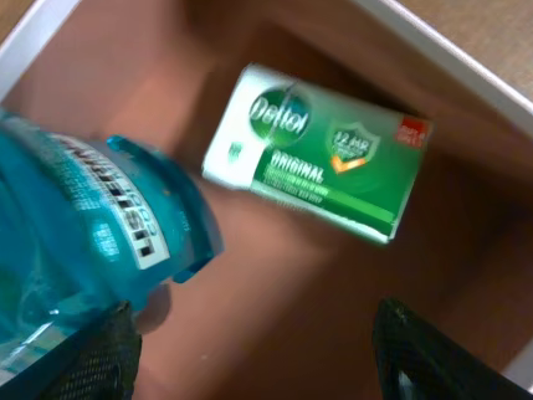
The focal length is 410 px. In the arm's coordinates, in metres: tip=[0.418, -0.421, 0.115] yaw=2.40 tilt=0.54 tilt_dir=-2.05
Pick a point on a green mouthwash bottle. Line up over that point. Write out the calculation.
Green mouthwash bottle: pixel (30, 225)
Where the gripper would land: (291, 256)
Gap right in the image ≈ -0.049 m
Gap up in the image ≈ 0.022 m
Image right, in the arm's axes = (cos(yaw), sin(yaw)) = (cos(2.40), sin(2.40)) = (-0.737, 0.675)
Image up, in the arm's axes = (-sin(yaw), cos(yaw)) = (-0.675, -0.737)
Move = gap right * image right + gap up * image up = -0.049 * (-0.737, 0.675) + 0.022 * (-0.675, -0.737) = (0.021, -0.049) m
Target = tip + move = (0.418, -0.421) + (0.021, -0.049) = (0.439, -0.470) m
Length of the move = sqrt(0.021^2 + (-0.049)^2) = 0.053 m
Lined up to begin with (within 0.02 m)? 0.053 >= 0.02, so no
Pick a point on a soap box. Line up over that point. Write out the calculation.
Soap box: pixel (314, 149)
Where the gripper would land: (291, 256)
Gap right in the image ≈ 0.012 m
Gap up in the image ≈ 0.052 m
Image right, in the arm's axes = (cos(yaw), sin(yaw)) = (cos(2.40), sin(2.40)) = (-0.737, 0.675)
Image up, in the arm's axes = (-sin(yaw), cos(yaw)) = (-0.675, -0.737)
Move = gap right * image right + gap up * image up = 0.012 * (-0.737, 0.675) + 0.052 * (-0.675, -0.737) = (-0.044, -0.030) m
Target = tip + move = (0.418, -0.421) + (-0.044, -0.030) = (0.374, -0.451) m
Length of the move = sqrt((-0.044)^2 + (-0.030)^2) = 0.053 m
Lined up to begin with (within 0.02 m)? 0.053 >= 0.02, so no
